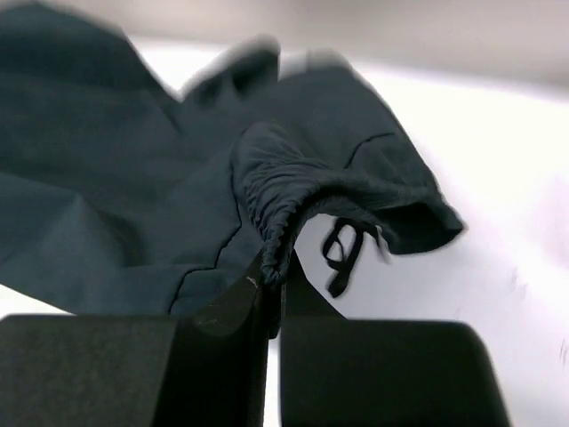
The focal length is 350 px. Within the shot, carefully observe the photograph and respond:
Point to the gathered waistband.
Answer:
[284, 209]

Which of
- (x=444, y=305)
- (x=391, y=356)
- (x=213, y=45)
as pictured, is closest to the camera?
(x=391, y=356)

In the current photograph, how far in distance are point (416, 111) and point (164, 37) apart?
51.7 centimetres

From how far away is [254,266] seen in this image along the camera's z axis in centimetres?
11.9

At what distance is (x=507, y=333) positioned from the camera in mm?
413

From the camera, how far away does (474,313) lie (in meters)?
0.43

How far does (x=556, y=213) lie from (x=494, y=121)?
155 millimetres

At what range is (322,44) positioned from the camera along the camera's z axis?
61.1 cm

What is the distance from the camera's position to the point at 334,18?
1.797ft

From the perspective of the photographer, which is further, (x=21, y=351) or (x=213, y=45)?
(x=213, y=45)

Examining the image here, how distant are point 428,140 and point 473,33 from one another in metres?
0.16

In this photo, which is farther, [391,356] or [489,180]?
[489,180]

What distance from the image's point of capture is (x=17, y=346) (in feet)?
0.11

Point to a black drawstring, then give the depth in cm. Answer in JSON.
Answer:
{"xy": [343, 254], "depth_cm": 47.2}

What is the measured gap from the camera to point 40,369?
31 mm

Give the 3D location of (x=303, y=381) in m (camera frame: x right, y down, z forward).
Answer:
(0.001, 0.015, 0.030)

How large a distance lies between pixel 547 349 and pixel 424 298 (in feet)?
0.47

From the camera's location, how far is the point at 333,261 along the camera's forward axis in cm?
47.1

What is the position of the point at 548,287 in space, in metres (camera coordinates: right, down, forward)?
(0.314, 0.094, 0.422)
